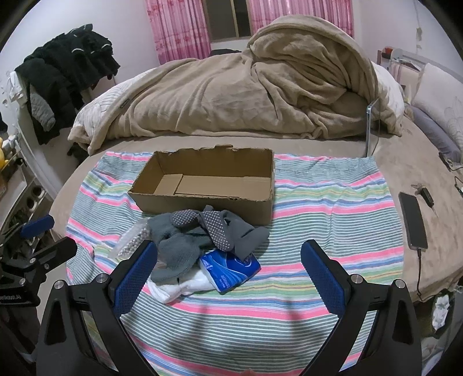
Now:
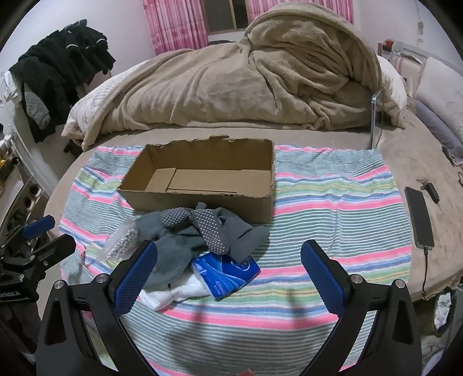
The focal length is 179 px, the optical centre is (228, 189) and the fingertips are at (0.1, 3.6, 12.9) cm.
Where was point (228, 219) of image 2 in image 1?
[232, 220]
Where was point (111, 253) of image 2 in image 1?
[123, 251]
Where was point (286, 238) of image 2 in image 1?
[284, 238]
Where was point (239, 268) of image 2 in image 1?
[241, 265]
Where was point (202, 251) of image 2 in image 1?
[208, 250]
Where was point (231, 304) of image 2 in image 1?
[234, 296]
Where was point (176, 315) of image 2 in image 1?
[183, 308]
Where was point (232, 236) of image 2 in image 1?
[236, 236]
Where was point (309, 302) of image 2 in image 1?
[305, 296]
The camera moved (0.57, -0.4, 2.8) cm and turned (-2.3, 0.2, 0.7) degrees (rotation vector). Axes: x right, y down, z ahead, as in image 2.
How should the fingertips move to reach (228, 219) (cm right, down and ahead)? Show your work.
Match in image 1: (232, 220)
Lens distortion: small
With the camera's turn undone = (232, 220) rotated by (2.3, -0.2, -0.7) degrees = (232, 213)
Parallax in y = 213 − 219 = -6 px, too small to triangulate
Depth by eye ≈ 21.7 cm
Right of the camera = (x − centre x) × depth / focal length = (228 − 228) × 21.7 / 179 = 0.0 cm
Down from the camera = (y − centre y) × depth / focal length = (219 − 189) × 21.7 / 179 = 3.6 cm
From the fingertips = (right, down, depth) − fingertips = (0.0, 3.6, 21.7) − (0.1, 3.6, 12.9) = (-0.1, 0.0, 8.8) cm
Between the fingers? no
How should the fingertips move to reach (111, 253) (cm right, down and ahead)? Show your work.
Match in image 1: (123, 251)
Lens distortion: too large to triangulate
Depth by eye ≈ 19.4 cm
Right of the camera ≈ -16.0 cm
Down from the camera ≈ 8.7 cm
From the fingertips = (right, down, depth) − fingertips = (-16.0, 8.7, 19.4) − (0.1, 3.6, 12.9) = (-16.1, 5.1, 6.5) cm
Between the fingers? no
